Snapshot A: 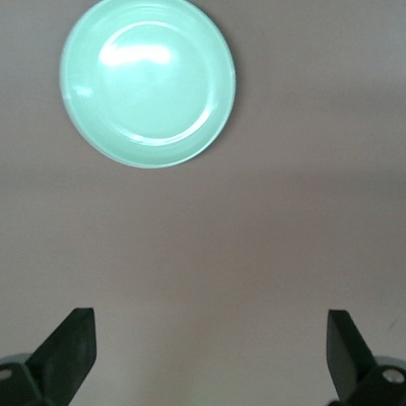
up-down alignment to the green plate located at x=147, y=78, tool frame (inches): up by 6.3
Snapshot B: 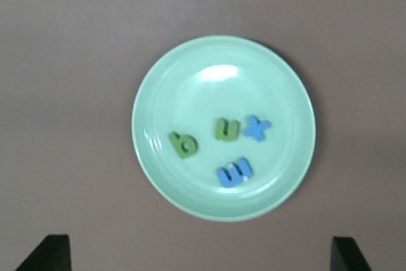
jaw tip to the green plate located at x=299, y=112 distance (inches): 12.4
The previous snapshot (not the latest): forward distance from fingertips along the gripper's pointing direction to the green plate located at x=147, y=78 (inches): 12.7
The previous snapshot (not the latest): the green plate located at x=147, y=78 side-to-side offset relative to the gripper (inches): left by 3.8
